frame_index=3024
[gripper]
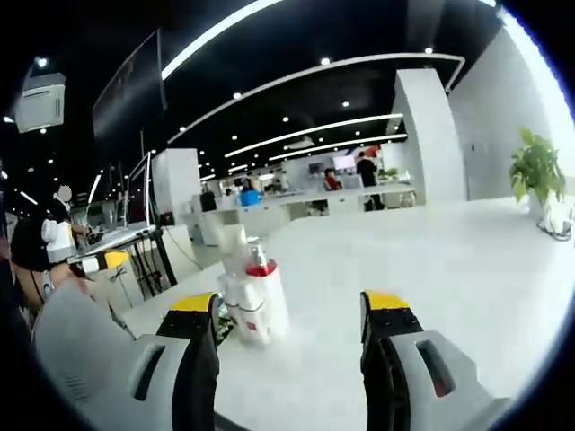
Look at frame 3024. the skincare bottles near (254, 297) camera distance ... 22 cm
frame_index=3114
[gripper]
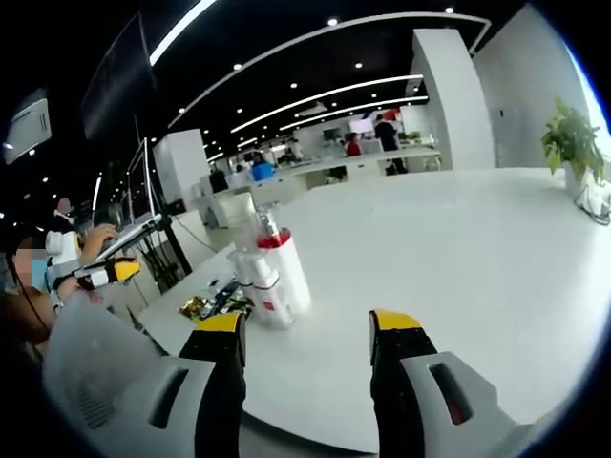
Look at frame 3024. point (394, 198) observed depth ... 429 cm
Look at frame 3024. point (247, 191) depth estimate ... 328 cm
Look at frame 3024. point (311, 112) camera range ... 392 cm
